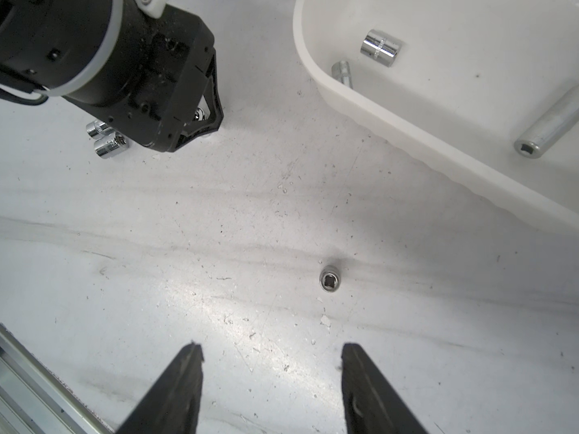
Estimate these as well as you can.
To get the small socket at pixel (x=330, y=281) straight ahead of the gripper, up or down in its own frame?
Down
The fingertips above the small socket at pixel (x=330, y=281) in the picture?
No
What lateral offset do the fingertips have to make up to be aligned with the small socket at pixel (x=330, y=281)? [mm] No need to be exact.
Right by 41 mm
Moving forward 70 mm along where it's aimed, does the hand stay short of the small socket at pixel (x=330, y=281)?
Yes
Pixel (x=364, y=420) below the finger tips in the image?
Yes
